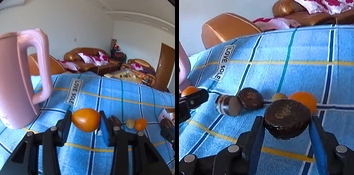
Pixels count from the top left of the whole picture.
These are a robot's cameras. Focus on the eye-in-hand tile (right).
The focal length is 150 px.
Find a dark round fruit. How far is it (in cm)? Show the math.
Location: (286, 118)
Opposite edges: (264, 119), (310, 119)
Size in the image = 310 − 264 = 46 px
Real size ≈ 3.5 cm
Distance from the camera = focal length × real size ÷ size in the image = 150 × 3.5 ÷ 46 = 11.4 cm
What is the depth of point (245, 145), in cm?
8.1
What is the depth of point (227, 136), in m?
0.192
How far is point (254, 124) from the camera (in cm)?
10.5
